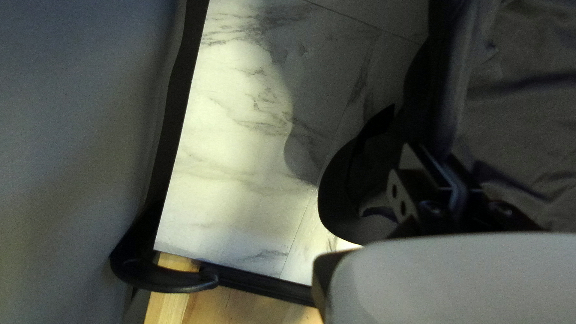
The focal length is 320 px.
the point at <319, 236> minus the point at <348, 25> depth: 85 mm
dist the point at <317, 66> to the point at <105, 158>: 207 mm
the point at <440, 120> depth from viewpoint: 141 mm
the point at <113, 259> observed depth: 368 mm
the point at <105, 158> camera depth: 258 mm
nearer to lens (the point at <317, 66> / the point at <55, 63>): the point at <55, 63>
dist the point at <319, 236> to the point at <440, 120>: 273 mm
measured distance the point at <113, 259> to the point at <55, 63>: 267 mm
